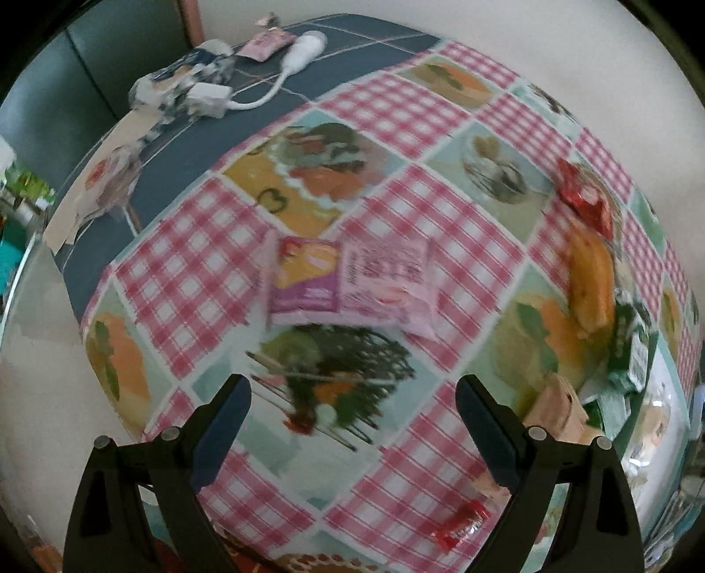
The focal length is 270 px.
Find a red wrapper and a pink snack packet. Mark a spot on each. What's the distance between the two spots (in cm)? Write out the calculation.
Red wrapper: pixel (471, 516), depth ≈ 13.3 cm
Pink snack packet: pixel (348, 283), depth ≈ 13.6 cm
Gap in the image plane ≈ 18.2 cm
Depth gap = 13.6 - 13.3 = 0.3 cm
Straight-line distance = √(gap in the image plane² + depth gap²) = √(18.2² + 0.3²) = 18.2 cm
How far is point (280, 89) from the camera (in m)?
0.228
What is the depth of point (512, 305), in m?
0.175
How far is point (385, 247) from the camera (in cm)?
14.5
